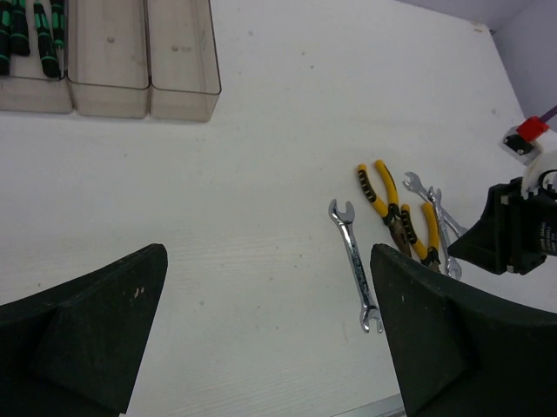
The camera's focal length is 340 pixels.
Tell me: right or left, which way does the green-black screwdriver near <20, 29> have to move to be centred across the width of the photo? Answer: right
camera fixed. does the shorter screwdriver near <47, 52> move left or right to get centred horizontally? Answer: right
